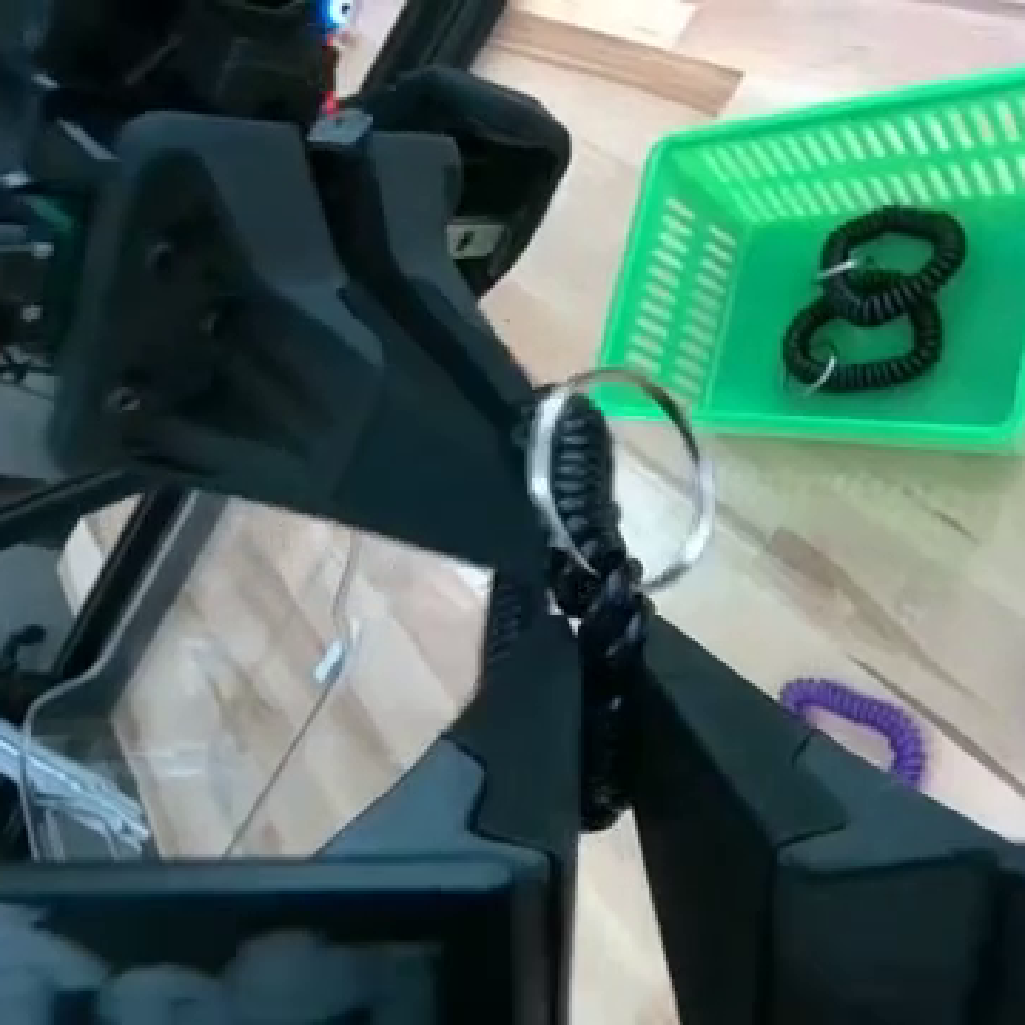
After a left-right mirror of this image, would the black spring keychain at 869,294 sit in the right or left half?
left
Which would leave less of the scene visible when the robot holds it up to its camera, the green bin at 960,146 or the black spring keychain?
the green bin
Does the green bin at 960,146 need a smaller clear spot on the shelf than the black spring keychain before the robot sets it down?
no
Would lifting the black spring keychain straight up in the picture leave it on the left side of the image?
no
